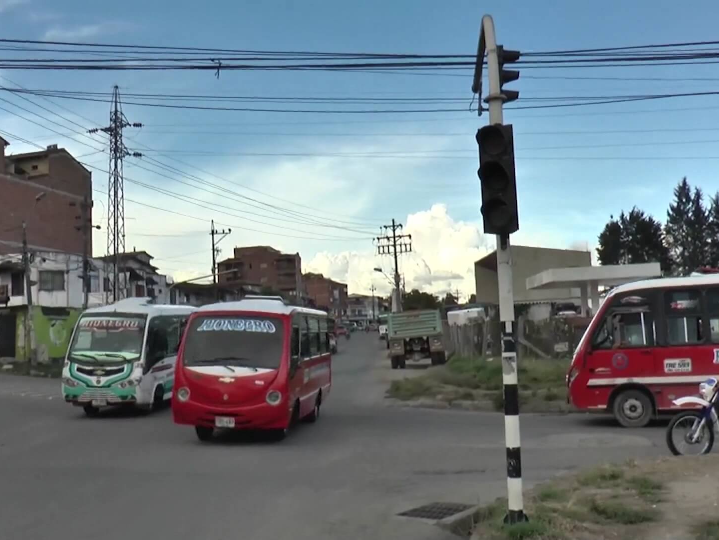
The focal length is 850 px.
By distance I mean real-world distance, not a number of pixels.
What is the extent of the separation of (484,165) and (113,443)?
999 centimetres

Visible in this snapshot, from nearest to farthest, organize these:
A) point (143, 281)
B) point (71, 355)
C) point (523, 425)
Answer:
point (523, 425) → point (71, 355) → point (143, 281)

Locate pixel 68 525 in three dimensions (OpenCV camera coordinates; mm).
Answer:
(-2774, 2436, 8013)

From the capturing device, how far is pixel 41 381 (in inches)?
1351

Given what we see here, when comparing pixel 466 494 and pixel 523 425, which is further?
pixel 523 425

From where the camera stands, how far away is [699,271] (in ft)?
56.3

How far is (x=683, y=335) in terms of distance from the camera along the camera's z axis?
1602cm

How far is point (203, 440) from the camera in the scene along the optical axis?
14.7m

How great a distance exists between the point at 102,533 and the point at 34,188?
73.8 m

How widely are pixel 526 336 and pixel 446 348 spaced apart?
65.2 ft

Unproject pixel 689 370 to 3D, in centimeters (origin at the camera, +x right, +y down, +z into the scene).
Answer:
(615, 188, 1591)

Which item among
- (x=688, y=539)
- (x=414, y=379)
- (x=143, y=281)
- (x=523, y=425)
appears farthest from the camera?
(x=143, y=281)

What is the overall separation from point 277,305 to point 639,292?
693 cm

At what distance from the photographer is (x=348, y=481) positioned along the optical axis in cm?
1047

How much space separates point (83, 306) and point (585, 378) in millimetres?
44751

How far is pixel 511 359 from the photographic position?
7.27 meters

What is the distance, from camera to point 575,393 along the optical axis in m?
16.3

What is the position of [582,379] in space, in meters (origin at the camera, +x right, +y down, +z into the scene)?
(4.28, 2.09, 16.30)

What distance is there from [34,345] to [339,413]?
95.1 feet

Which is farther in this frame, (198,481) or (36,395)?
(36,395)

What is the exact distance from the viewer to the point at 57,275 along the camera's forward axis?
6229cm

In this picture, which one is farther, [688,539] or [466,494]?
[466,494]

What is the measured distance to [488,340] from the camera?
4036 centimetres
